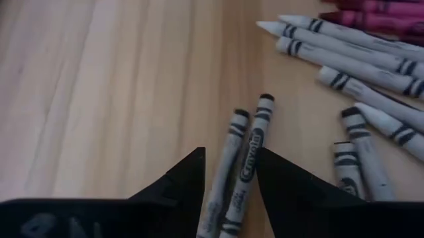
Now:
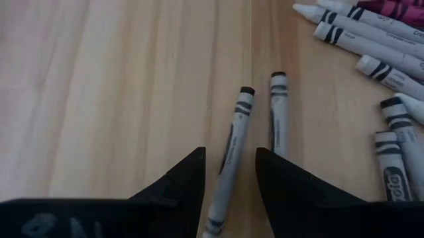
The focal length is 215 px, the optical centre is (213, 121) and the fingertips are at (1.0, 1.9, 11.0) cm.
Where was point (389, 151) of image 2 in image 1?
[343, 162]
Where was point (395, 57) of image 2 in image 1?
[354, 66]
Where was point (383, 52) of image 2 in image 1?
[342, 62]
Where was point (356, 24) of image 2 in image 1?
[315, 37]
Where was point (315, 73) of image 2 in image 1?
[277, 85]
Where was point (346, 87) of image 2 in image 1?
[308, 97]
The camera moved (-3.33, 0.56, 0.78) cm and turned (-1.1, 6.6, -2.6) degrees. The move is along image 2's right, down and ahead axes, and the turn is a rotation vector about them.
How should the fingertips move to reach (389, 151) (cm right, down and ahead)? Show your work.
Match in image 1: (343, 162)
Lens distortion: small
Without the rotation = (343, 162) rotated by (1.1, -6.6, 2.6) degrees = (309, 160)
Shift in x = 309 - 389 = -80 px
Pixels from centre = 309 - 213 = 96 px
Depth = (focal length * move right - pixels from centre * move ahead) / shift = (215 * (-3.33) - 96 * 0.78) / (-80) = (-715.95 - 74.88) / (-80) = -790.83 / (-80) = 9.9 cm
Right of the camera = (x - centre x) * depth / focal length = (389 - 213) * 9.9 / 215 = 8.1 cm
Down from the camera = (y - centre y) * depth / focal length = (151 - 121) * 9.9 / 215 = 1.4 cm
From the fingertips = (right, down, depth) - fingertips = (8.1, 1.4, 9.9) - (1.0, 1.9, 11.0) = (7.1, -0.5, -1.1) cm
Between the fingers? no
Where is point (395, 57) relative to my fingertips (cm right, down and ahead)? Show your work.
Match in image 1: (354, 66)
Lens distortion: small
Without the rotation = (354, 66) rotated by (1.1, -6.6, 2.6) degrees = (324, 71)
Shift in x = 324 - 395 = -71 px
Pixels from centre = 324 - 213 = 111 px
Depth = (focal length * move right - pixels from centre * move ahead) / shift = (215 * (-3.33) - 111 * 0.78) / (-71) = (-715.95 - 86.58) / (-71) = -802.53 / (-71) = 11.3 cm
Right of the camera = (x - centre x) * depth / focal length = (395 - 213) * 11.3 / 215 = 9.6 cm
Down from the camera = (y - centre y) * depth / focal length = (57 - 121) * 11.3 / 215 = -3.4 cm
From the fingertips = (right, down, depth) - fingertips = (9.6, -3.4, 11.3) - (1.0, 1.9, 11.0) = (8.6, -5.3, 0.3) cm
Between the fingers? no
